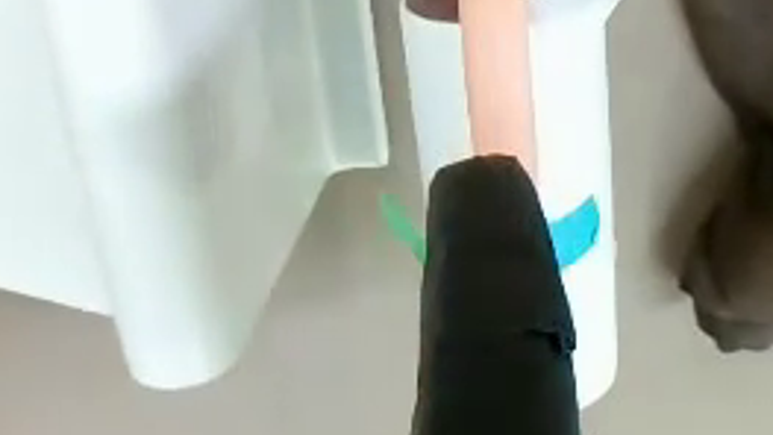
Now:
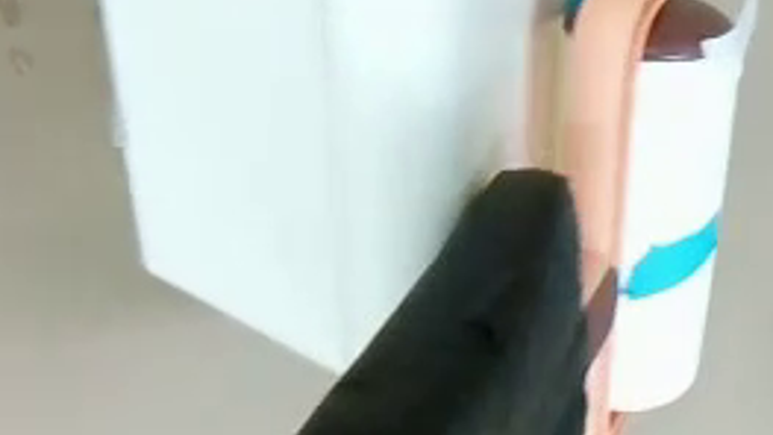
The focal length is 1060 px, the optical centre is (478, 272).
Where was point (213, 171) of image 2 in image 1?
out of view
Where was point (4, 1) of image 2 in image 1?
out of view
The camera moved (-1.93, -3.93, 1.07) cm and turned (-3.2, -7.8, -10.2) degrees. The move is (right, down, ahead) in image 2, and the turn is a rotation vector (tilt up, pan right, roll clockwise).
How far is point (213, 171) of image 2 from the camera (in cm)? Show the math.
Match in image 1: out of view, so can't triangulate
Depth by eye ≈ 23.7 cm
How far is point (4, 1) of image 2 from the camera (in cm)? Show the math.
Match in image 1: out of view, so can't triangulate
Depth by eye ≈ 23.3 cm
